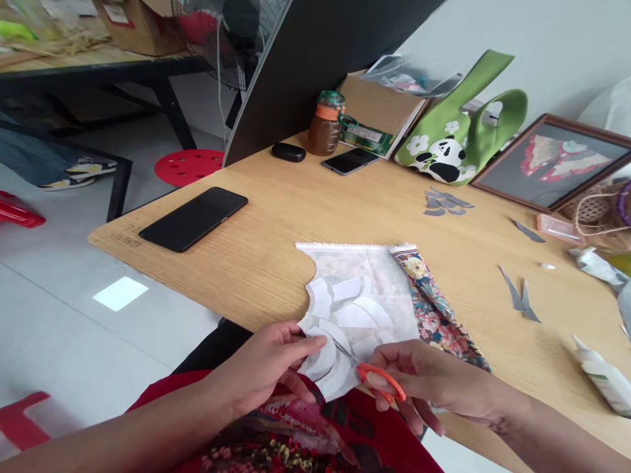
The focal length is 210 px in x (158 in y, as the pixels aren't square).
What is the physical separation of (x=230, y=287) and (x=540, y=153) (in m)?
0.769

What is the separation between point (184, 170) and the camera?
835 mm

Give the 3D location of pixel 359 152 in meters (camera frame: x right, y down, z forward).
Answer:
(0.134, -0.334, 0.613)

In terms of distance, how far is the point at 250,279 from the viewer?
303 millimetres

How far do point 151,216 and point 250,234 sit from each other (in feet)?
0.540

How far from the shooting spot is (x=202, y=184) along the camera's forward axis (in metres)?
0.405

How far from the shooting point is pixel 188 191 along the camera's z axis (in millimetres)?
390

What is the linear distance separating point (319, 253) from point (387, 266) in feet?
0.389

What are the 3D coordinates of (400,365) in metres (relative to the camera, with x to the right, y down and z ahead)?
(0.094, 0.187, 0.224)

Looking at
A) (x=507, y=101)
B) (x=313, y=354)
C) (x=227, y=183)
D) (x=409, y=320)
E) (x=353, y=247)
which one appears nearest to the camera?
(x=313, y=354)

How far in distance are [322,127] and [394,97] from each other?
6.59 inches

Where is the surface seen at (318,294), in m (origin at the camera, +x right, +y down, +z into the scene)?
(0.005, 0.110, 0.293)

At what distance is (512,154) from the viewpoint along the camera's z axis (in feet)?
1.611

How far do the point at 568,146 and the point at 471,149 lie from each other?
0.641ft

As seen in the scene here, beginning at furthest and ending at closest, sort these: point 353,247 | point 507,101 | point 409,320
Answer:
point 507,101
point 353,247
point 409,320

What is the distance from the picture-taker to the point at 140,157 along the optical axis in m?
1.526

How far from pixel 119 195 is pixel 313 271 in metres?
1.191

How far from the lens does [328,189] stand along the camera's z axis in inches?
17.73

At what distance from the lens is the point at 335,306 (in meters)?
0.284

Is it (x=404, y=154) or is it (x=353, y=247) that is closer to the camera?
(x=353, y=247)

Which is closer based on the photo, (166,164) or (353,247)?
(353,247)

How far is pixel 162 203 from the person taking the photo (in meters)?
0.368
